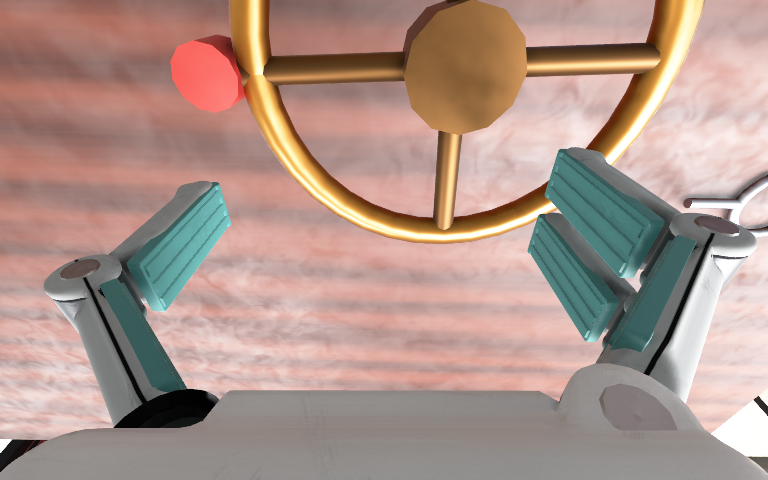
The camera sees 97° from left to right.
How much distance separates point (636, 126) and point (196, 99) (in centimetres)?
20.1

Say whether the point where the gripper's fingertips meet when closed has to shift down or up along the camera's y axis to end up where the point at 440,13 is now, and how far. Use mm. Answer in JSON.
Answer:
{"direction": "up", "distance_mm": 67}

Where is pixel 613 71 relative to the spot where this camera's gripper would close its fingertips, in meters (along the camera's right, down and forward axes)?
(0.100, -0.059, 0.017)

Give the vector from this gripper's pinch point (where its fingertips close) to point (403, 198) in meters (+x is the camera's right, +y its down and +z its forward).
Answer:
(0.020, -0.027, 0.208)

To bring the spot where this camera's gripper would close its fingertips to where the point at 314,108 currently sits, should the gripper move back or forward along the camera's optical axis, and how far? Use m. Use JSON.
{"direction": "forward", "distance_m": 0.158}

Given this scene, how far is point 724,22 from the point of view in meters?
0.25

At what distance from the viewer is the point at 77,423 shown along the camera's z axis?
24.70 inches

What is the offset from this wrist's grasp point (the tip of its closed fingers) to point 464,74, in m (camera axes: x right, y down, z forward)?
(0.032, -0.051, 0.002)

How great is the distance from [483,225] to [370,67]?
10.3cm

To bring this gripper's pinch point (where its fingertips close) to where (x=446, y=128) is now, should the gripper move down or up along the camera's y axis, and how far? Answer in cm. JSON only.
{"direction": "up", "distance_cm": 3.4}

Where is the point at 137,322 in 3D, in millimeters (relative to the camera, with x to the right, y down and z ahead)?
(-51, 17, 69)

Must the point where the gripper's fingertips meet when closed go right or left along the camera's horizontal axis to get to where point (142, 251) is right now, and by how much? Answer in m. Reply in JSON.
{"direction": "left", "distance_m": 0.064}

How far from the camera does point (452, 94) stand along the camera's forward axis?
13.7 centimetres

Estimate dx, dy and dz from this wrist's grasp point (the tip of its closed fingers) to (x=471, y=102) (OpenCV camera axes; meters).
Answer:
(0.036, -0.042, 0.009)

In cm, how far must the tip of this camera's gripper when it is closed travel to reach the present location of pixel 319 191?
6.2

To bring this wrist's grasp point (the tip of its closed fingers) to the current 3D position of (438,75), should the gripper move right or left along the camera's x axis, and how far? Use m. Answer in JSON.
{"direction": "right", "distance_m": 0.021}

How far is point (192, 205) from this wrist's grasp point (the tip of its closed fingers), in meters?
0.07

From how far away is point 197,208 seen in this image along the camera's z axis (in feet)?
0.36

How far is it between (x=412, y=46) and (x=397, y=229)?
9.5cm

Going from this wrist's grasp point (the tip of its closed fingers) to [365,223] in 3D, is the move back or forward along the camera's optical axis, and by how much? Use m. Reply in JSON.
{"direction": "forward", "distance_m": 0.061}
